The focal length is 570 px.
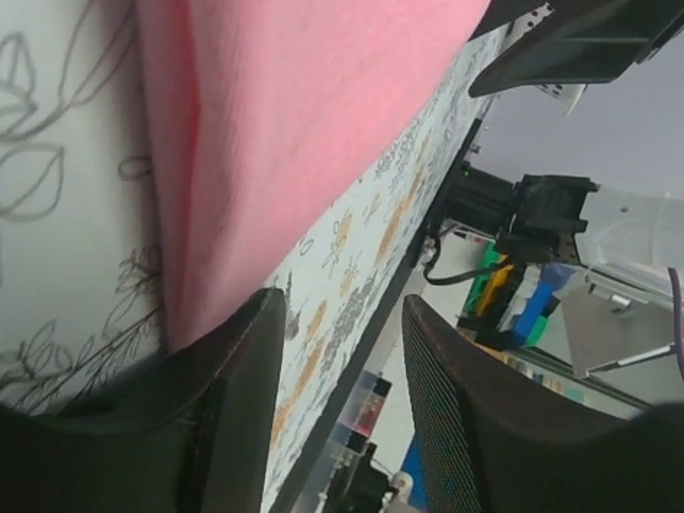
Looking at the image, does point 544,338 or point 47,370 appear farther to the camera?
point 544,338

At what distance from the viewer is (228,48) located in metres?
0.065

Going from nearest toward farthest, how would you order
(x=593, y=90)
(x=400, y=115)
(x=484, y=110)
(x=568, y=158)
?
1. (x=400, y=115)
2. (x=484, y=110)
3. (x=593, y=90)
4. (x=568, y=158)

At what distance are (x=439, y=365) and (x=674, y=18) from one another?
0.207m

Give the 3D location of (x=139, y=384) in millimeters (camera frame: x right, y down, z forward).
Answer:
(-30, 19, 85)

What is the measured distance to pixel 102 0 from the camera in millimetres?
57

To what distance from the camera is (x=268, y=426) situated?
12.9 centimetres

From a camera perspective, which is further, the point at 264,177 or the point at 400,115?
the point at 400,115

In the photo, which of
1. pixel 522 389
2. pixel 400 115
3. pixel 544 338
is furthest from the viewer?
pixel 544 338

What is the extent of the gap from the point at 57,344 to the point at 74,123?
3.1cm

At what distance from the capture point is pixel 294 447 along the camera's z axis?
0.329 m

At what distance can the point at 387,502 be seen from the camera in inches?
45.00

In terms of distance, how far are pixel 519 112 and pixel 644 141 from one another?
6.87 inches

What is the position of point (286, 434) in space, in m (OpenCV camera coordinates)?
(-0.027, 0.086, 0.281)

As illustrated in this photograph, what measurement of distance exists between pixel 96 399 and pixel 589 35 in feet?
0.722

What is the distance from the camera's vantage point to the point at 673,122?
0.747m

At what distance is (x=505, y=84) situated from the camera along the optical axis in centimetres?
22.2

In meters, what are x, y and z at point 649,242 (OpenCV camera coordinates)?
(0.276, -0.012, 0.505)

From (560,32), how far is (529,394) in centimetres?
17.6

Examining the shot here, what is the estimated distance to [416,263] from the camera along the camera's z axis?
2.000ft

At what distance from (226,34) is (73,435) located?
4.5 centimetres

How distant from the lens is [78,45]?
2.24 inches
